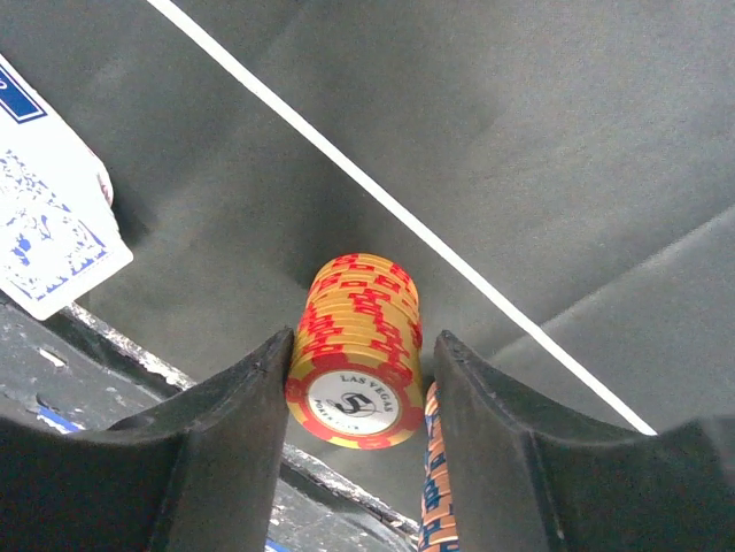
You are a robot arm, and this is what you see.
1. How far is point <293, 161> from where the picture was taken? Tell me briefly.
About 0.142m from the camera.
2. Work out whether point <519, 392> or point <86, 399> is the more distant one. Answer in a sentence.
Point <86, 399> is the more distant one.
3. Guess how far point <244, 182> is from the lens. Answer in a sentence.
It's roughly 0.149m from the lens.
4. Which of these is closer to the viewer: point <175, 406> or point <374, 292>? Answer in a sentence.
Point <175, 406> sits closer.
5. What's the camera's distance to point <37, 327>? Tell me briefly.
About 0.215m from the camera.
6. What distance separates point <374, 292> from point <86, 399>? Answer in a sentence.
They're about 0.192m apart.
